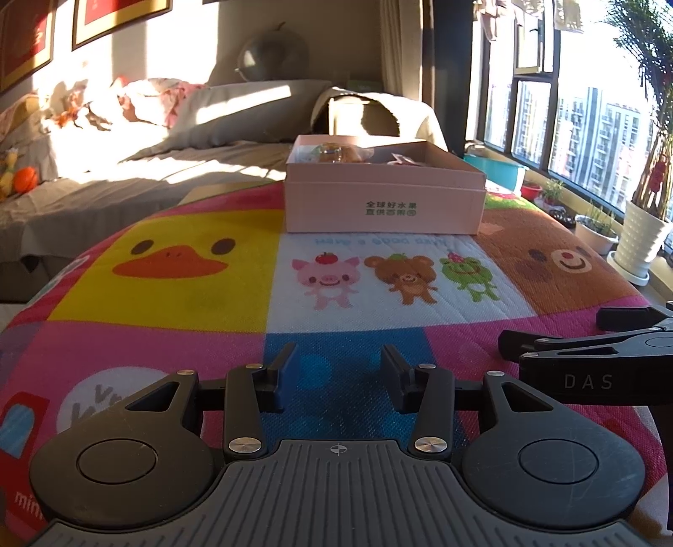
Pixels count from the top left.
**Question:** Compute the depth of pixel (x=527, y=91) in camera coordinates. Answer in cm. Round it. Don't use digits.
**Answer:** two hundred forty-two centimetres

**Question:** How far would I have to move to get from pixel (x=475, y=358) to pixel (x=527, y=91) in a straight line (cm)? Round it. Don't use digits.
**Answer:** three hundred fifty-four centimetres

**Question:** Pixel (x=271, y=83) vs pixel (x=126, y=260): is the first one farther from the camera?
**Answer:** yep

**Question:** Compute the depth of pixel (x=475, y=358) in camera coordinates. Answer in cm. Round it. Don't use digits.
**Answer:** seventeen centimetres

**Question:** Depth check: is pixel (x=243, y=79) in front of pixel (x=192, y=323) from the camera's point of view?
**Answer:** nope

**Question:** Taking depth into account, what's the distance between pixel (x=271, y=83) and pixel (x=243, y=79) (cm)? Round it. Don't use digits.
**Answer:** nineteen centimetres

